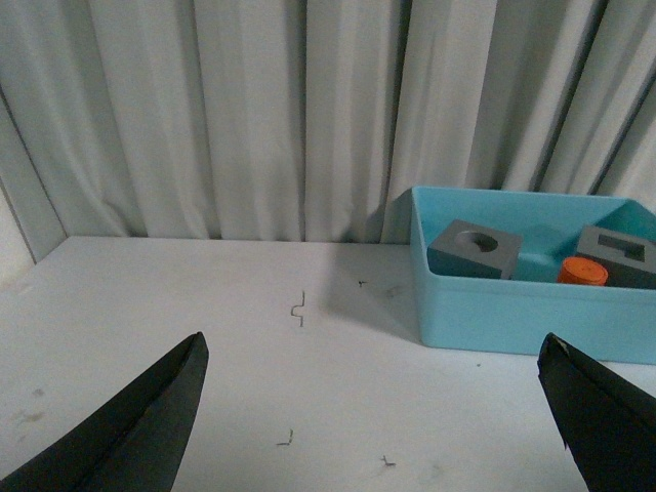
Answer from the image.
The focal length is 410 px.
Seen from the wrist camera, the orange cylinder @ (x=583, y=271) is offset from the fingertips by 11.0 inches to the right.
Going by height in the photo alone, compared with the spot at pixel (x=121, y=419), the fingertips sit higher.
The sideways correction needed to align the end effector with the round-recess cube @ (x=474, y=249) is 6.6 inches to the right.
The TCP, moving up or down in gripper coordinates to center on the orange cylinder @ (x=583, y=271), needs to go 6.9 inches down.
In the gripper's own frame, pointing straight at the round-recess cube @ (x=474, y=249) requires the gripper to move down.
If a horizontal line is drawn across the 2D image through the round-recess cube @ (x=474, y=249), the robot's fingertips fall below it.
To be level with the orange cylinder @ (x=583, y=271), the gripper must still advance 12.0 inches.
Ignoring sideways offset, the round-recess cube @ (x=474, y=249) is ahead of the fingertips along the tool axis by 13.7 inches.
